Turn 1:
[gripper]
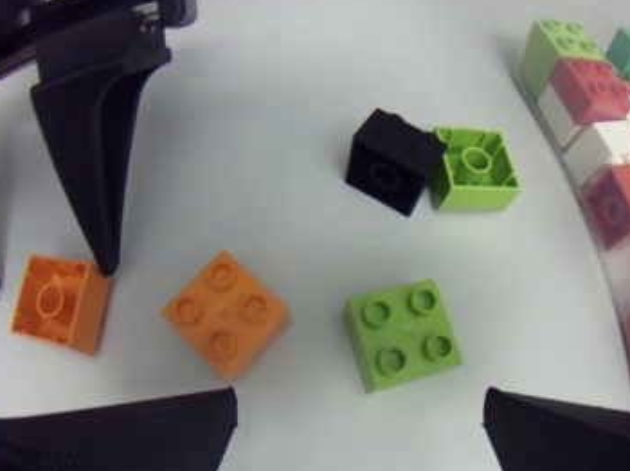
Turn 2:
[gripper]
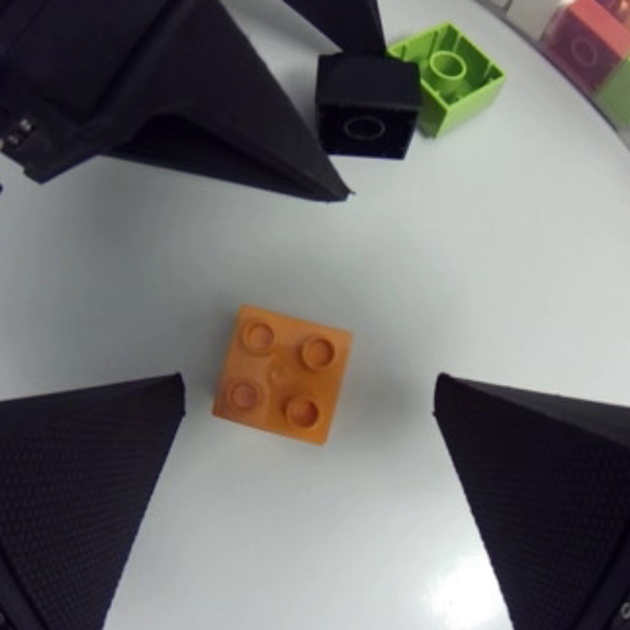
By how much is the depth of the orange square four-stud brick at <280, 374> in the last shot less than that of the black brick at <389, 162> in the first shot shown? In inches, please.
1.1
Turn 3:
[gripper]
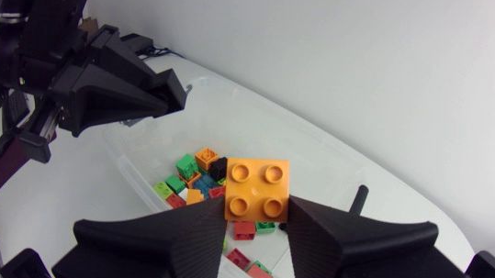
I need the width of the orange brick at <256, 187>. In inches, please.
1.1
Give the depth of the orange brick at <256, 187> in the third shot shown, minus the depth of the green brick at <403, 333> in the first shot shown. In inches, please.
-1.6
